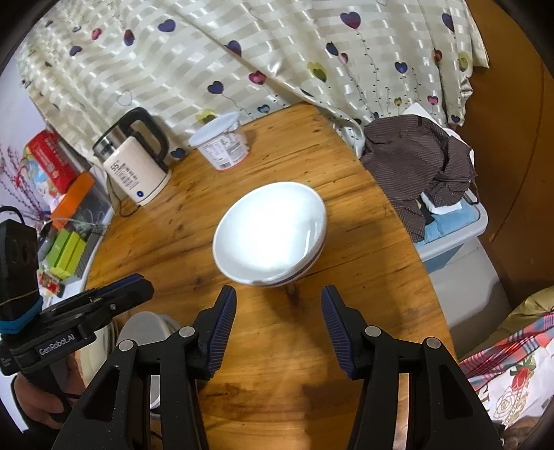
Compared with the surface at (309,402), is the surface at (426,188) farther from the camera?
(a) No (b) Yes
(b) Yes
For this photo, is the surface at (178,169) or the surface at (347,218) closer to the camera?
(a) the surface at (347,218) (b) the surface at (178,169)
(a) the surface at (347,218)
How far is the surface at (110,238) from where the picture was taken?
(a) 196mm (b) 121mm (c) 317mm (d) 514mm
(d) 514mm
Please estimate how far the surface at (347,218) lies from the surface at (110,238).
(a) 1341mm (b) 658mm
(b) 658mm
